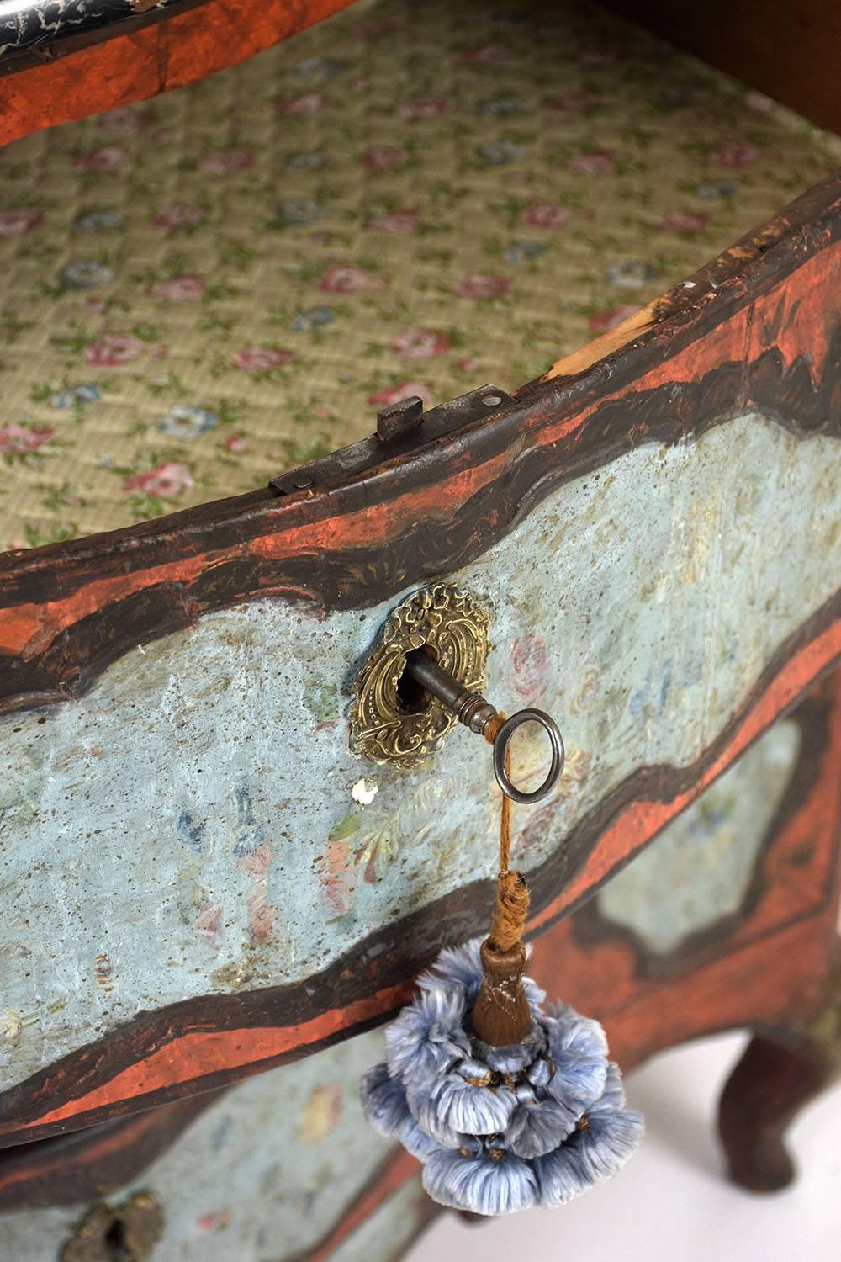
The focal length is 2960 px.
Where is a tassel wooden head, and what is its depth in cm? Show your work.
Pixel: (505, 968)
Edge pixels: (498, 1047), (512, 872)
Apparent size = sqrt((512 - 498)**2 + (1047 - 872)**2) = 176 px
Actual size ~ 5.8 cm
Distance from the camera = focal length * actual size / apparent size = 2960 * 5.8 / 176 = 97.5 cm
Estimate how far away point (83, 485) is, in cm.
120.1
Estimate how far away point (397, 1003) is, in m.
1.032
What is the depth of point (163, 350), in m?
1.286
